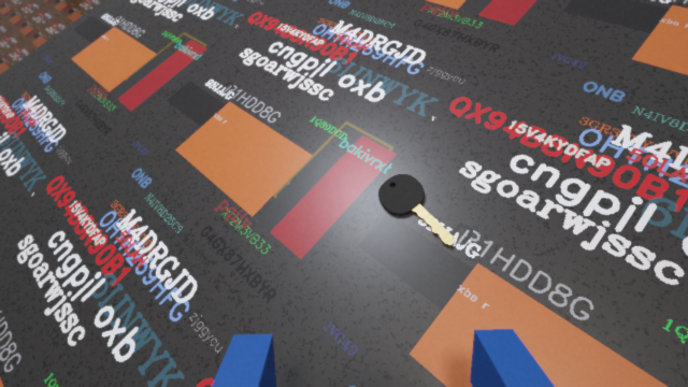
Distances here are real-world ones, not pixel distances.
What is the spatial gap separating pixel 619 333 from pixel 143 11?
54.3 cm

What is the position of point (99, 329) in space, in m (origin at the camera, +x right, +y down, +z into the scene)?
(-0.158, 0.088, 0.246)

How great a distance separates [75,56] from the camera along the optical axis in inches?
17.24

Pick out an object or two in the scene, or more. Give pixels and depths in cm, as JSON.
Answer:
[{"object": "key", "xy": [410, 202], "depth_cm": 23.5}]

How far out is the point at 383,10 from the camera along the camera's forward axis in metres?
0.346

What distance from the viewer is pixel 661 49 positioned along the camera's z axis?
0.253 m

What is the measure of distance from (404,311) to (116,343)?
180mm

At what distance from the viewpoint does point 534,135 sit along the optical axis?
0.796 ft

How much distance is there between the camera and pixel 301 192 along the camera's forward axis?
10.36 inches

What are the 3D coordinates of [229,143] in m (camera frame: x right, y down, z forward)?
(-0.092, -0.040, 0.305)

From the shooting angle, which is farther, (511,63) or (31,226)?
(31,226)

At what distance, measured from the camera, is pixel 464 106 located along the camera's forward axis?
0.268 meters

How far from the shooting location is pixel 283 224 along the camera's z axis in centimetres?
25.4

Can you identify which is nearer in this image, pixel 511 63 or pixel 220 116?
pixel 511 63

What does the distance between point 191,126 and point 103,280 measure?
0.454ft

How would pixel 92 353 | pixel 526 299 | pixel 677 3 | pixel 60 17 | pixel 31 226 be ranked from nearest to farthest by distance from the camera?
pixel 526 299, pixel 92 353, pixel 677 3, pixel 31 226, pixel 60 17

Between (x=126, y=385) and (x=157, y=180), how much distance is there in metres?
0.149

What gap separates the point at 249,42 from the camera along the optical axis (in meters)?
0.370
